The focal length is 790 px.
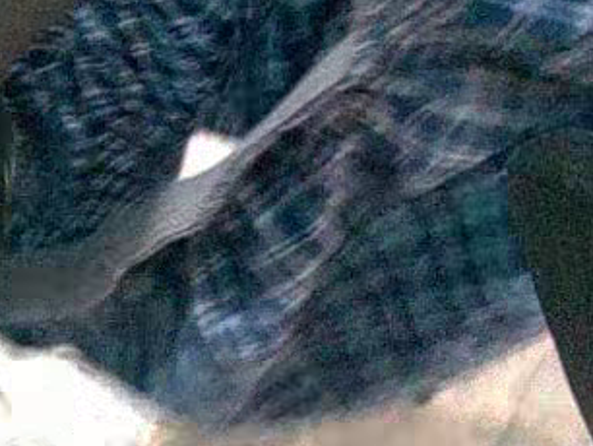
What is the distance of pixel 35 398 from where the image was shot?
0.770m

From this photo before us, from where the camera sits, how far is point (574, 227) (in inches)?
3.53

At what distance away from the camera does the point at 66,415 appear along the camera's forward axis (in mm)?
778

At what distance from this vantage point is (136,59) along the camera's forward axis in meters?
0.225

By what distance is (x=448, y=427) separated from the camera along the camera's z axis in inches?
39.23
